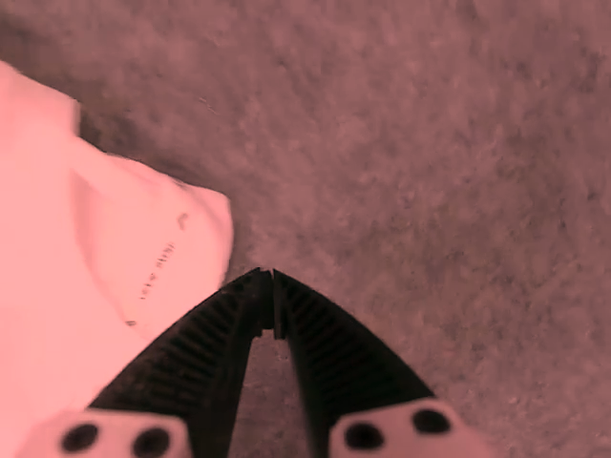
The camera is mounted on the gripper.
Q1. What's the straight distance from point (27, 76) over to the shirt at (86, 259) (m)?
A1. ~0.068 m

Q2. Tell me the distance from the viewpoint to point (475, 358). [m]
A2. ~0.206 m

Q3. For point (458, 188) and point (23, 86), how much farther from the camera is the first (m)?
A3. ~0.030 m

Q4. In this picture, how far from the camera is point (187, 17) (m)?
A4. ~0.150 m

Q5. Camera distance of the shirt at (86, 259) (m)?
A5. ~0.169 m

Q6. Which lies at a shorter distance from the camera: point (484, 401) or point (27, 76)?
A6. point (27, 76)

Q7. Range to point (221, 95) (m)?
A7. ~0.159 m

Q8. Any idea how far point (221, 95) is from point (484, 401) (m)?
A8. ~0.188 m

